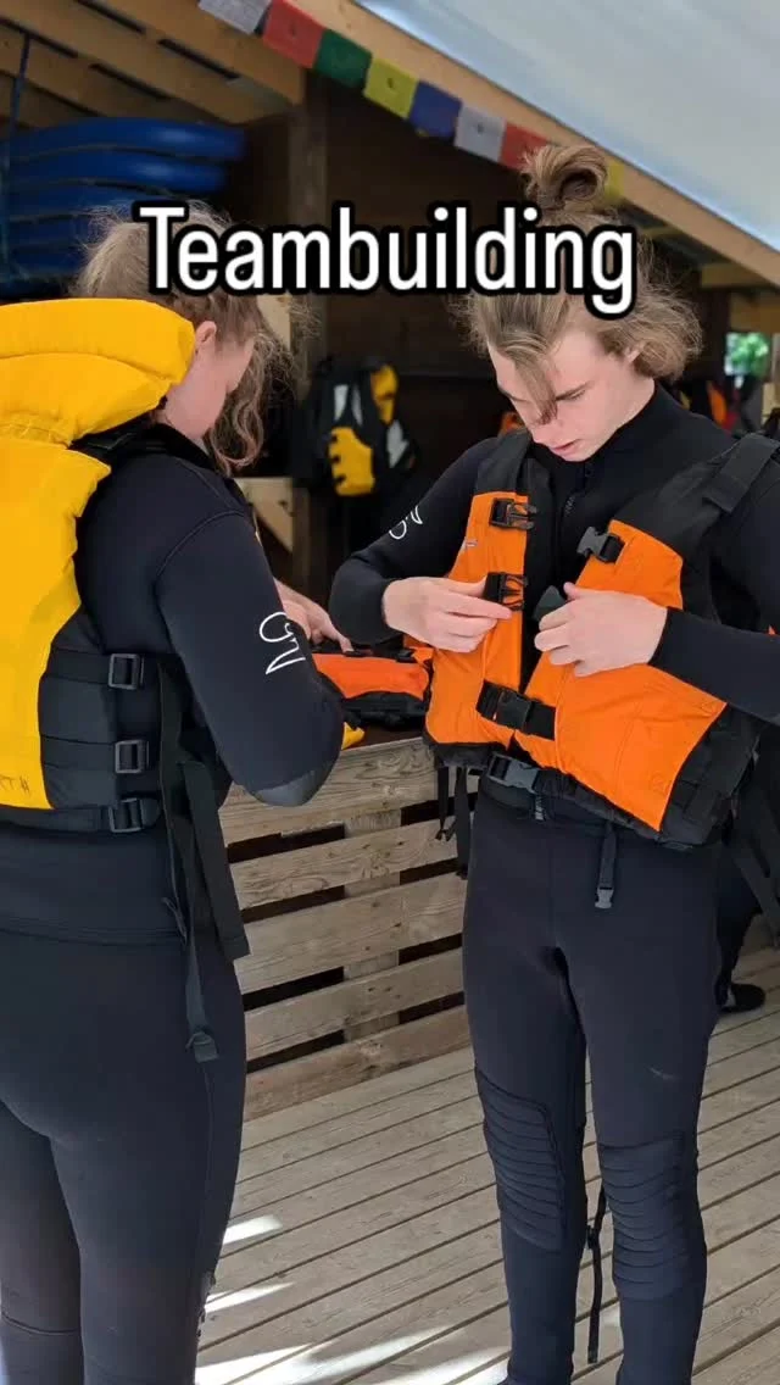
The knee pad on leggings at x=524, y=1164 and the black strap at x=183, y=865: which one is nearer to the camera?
black strap
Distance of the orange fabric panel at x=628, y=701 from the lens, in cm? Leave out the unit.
268.9
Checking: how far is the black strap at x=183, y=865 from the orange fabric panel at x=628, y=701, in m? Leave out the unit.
0.650
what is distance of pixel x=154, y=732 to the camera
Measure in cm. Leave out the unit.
236.9
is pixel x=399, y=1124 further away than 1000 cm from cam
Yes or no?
no
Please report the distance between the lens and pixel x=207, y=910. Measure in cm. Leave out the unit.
238.9
